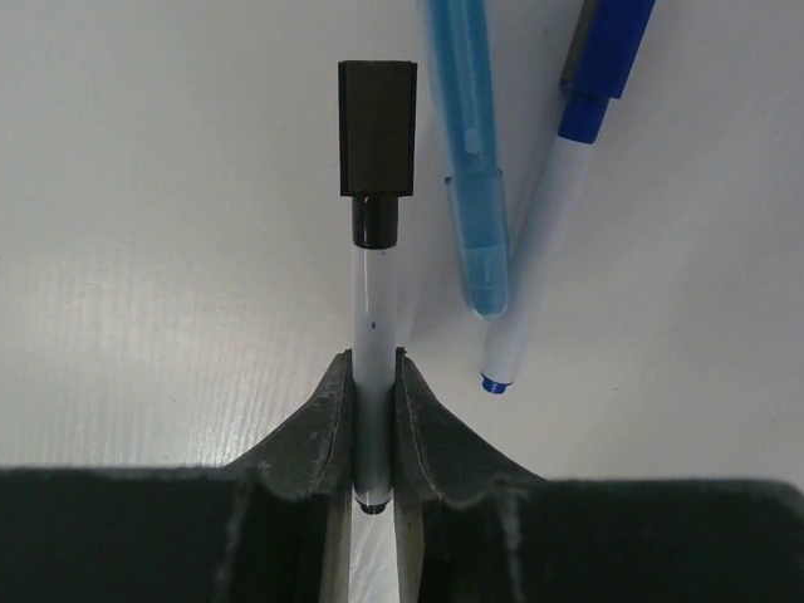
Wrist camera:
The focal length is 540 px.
Compute the lateral displacement of the pen at (378, 82) from the center of the fingertips. Give it in millimetres.
=> 1 mm to the right
